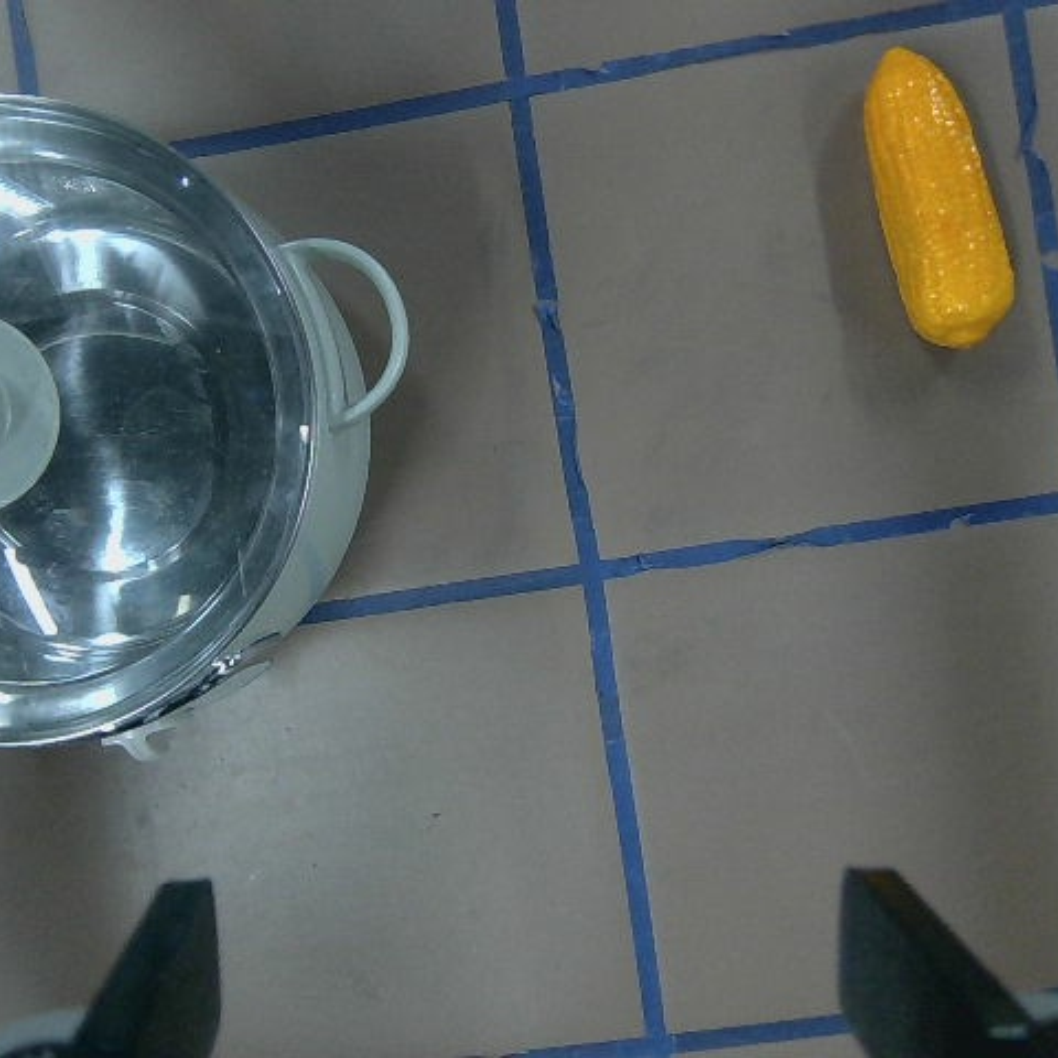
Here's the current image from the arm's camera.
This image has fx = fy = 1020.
Query: In the wrist camera image, which vertical direction is the corn at pixel (937, 195) from the pot at pixel (338, 472)? Reply with down or up.
Result: Up
Query: In image coordinates, is the pot at pixel (338, 472) located right or left of the corn at pixel (937, 195)?
Result: Left
